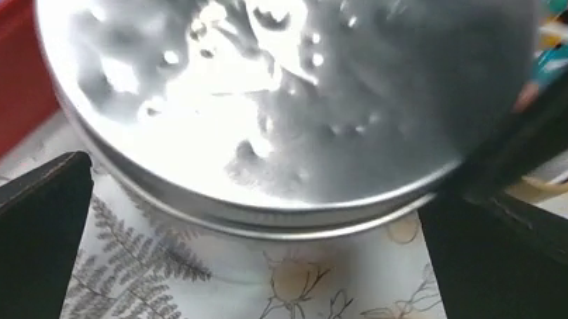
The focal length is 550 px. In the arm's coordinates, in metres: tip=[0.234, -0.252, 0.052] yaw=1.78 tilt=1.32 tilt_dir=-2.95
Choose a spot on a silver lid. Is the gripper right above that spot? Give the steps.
Silver lid: at (288, 3)
Spot straight below the gripper: (252, 167)
Gap right in the image ~ 0.001 m
Gap up in the image ~ 0.004 m
Image right, in the arm's axes = (cos(yaw), sin(yaw)) = (cos(1.78), sin(1.78)) = (-0.208, 0.978)
Image up, in the arm's axes = (-sin(yaw), cos(yaw)) = (-0.978, -0.208)
Move = gap right * image right + gap up * image up = 0.001 * (-0.208, 0.978) + 0.004 * (-0.978, -0.208) = (-0.004, 0.000) m
Target = tip + move = (0.234, -0.252) + (-0.004, 0.000) = (0.230, -0.252) m
Length of the move = sqrt((-0.004)**2 + 0.000**2) = 0.004 m
Lined up (within 0.02 m)? 0.004 < 0.02, so yes
